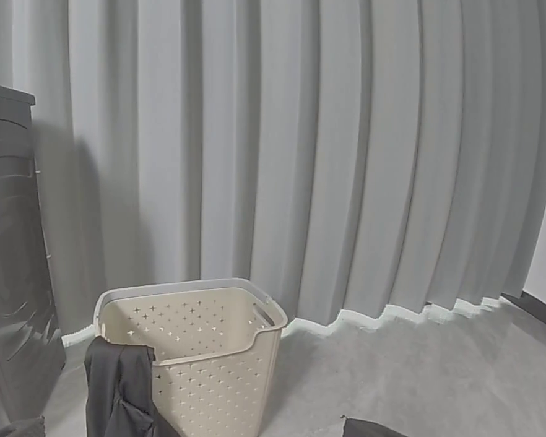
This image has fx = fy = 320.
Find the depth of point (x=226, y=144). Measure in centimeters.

100.7 cm

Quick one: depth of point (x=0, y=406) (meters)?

0.445 m

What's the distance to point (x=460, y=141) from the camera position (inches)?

49.2 in

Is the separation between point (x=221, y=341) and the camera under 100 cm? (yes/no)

yes

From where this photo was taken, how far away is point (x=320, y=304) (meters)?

1.242 m

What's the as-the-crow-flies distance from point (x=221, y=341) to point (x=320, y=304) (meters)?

0.521 m

